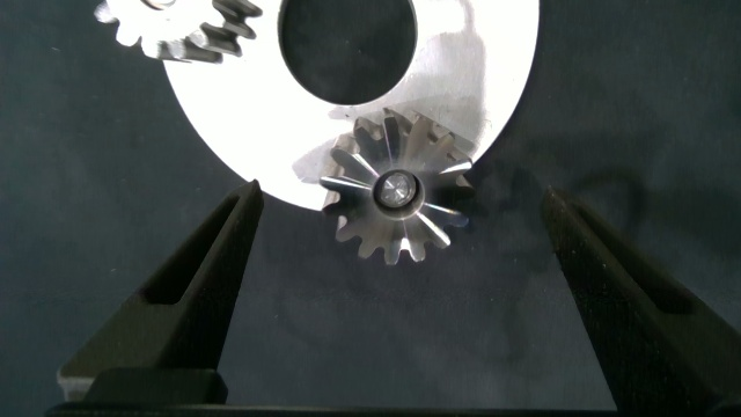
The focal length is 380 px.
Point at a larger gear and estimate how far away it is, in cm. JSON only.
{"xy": [397, 181], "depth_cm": 12.3}
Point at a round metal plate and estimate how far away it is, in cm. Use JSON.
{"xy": [271, 127], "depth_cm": 14.5}
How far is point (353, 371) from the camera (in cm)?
19.3
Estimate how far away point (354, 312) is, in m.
0.18
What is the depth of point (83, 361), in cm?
6.6
